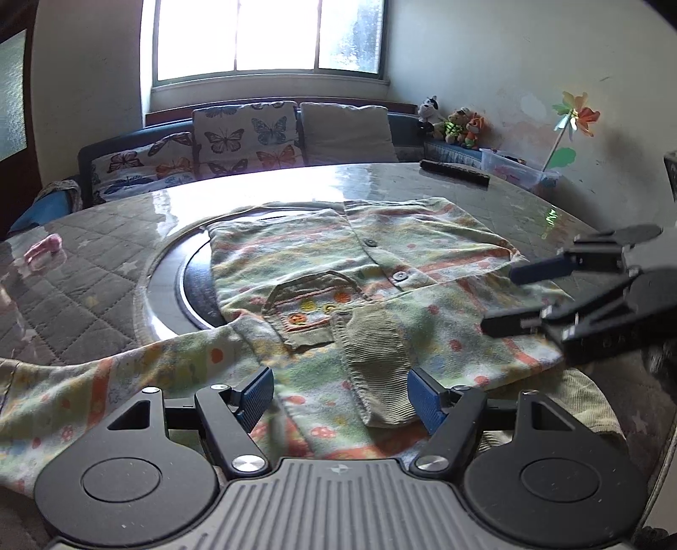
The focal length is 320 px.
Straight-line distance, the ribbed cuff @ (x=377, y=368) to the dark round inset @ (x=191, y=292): one hundred seventy-five millimetres.
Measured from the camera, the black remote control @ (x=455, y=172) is six hundred thirty-one millimetres away.
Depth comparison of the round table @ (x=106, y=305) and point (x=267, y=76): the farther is point (x=267, y=76).
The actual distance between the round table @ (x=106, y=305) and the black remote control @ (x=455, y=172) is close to six hundred seventy-eight millimetres.
